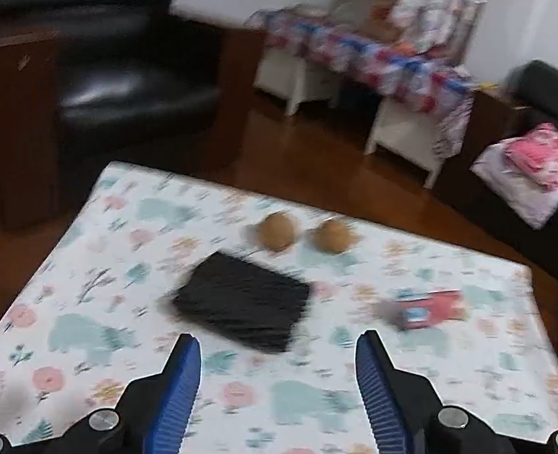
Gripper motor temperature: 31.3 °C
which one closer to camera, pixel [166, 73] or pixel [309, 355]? Pixel [309, 355].
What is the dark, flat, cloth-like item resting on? It is resting on a table covered with a floral-patterned cloth.
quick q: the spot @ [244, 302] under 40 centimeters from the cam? Yes.
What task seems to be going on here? A gripper seems to be positioned over a table to pick up or move one of the items on it.
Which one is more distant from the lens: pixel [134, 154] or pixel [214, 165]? Pixel [214, 165].
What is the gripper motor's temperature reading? 31.3 °C
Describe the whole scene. A two-fingered gripper faces a table covered in a white cloth with a floral print, which holds a dark flat item, two round brownish objects and a small red and blue object. Behind it is a room with a wooden-looking floor, dark seating and another table with a checked cover. A pink bundle lies on the dark furniture at the right.
